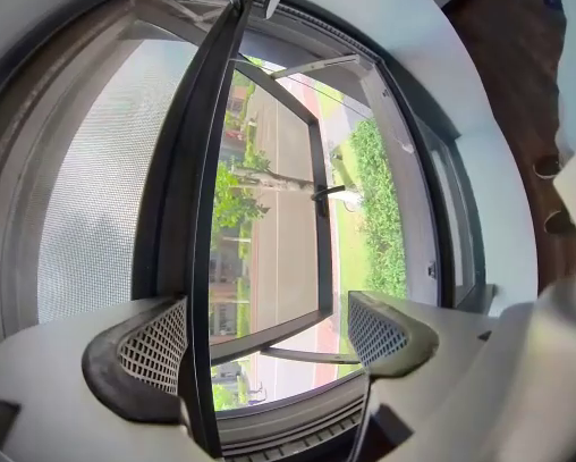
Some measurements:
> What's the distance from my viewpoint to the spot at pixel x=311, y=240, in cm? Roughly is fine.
57 cm
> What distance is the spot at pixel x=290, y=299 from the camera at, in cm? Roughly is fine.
47 cm
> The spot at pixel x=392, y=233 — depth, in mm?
3115 mm
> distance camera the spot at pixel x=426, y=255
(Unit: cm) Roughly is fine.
32 cm
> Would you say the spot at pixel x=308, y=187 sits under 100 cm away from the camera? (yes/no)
Yes
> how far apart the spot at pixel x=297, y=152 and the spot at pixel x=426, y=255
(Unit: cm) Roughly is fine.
50 cm
